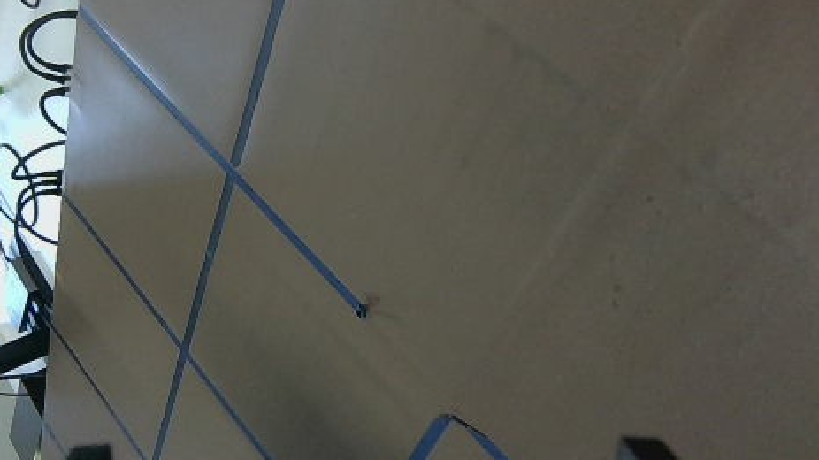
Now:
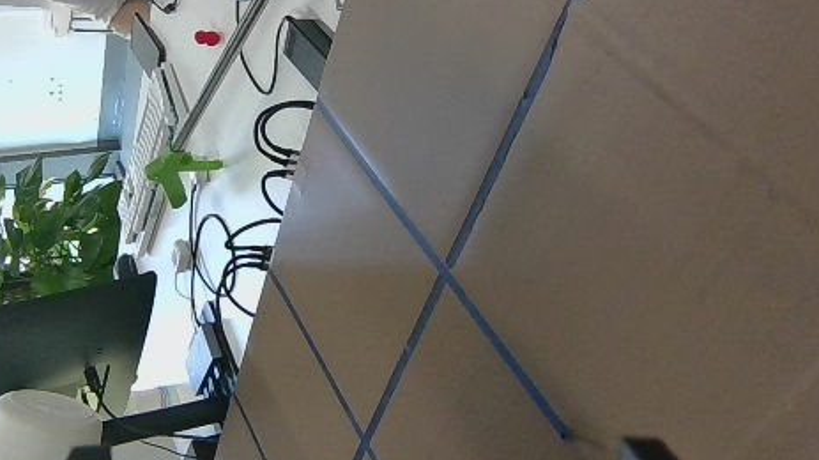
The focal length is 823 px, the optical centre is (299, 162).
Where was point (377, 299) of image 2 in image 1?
[173, 209]
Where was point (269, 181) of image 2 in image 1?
[48, 101]
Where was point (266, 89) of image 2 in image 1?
[32, 2]
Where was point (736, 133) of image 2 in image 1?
out of view
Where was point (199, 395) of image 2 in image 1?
[22, 331]
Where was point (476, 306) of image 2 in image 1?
[266, 202]
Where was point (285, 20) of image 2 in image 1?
out of view
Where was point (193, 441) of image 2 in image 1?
[22, 379]
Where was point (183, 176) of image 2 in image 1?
out of view
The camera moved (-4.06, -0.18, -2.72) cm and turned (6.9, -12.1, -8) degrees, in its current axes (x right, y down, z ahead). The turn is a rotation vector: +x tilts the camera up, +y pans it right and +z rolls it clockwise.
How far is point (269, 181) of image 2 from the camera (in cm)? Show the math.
In image 1: (48, 101)
Lens distortion: small
Without the rotation = (48, 101) rotated by (-6.9, 12.1, 8) degrees = (233, 180)
Disparity in x = 233 - 269 = -36 px
Pixels from centre = 233 - 299 = -66 px
Depth = (focal length · move right - pixels from centre · move ahead) / disparity = (823 · (-4.06) - (-66) · (-2.72)) / (-36) = (-3341.38 - 179.52) / (-36) = -3520.9 / (-36) = 97.8 cm
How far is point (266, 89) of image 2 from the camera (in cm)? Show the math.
In image 1: (32, 2)
Lens distortion: small
Without the rotation = (32, 2) rotated by (-6.9, 12.1, 8) degrees = (233, 86)
Disparity in x = 233 - 266 = -33 px
Pixels from centre = 233 - 299 = -66 px
Depth = (focal length · move right - pixels from centre · move ahead) / disparity = (823 · (-4.06) - (-66) · (-2.72)) / (-33) = (-3341.38 - 179.52) / (-33) = -3520.9 / (-33) = 106.7 cm
